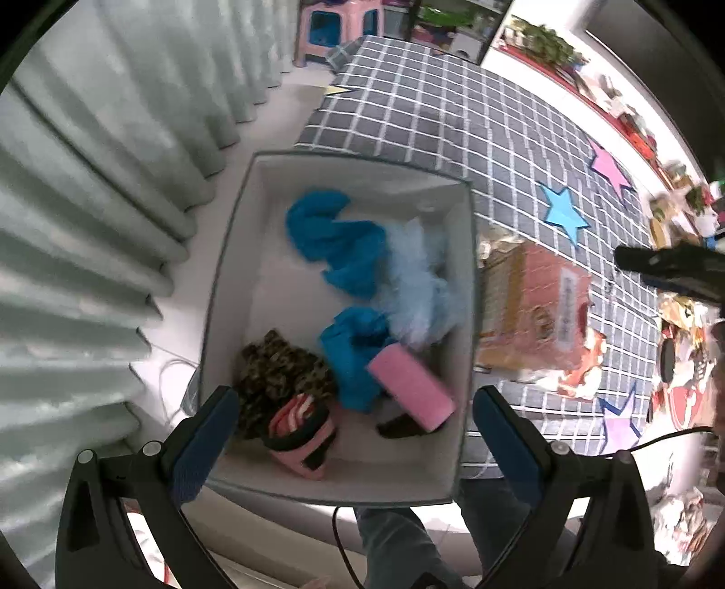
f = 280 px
I'd like the distance from the camera to the spot at (169, 177). Use cm. Round it.
=> 62 centimetres
The spot at (123, 306) and the spot at (198, 509): which one is nearer to the camera?
=> the spot at (198, 509)
Of the two, the spot at (160, 301) and the spot at (483, 274), which one is farther back?
=> the spot at (160, 301)
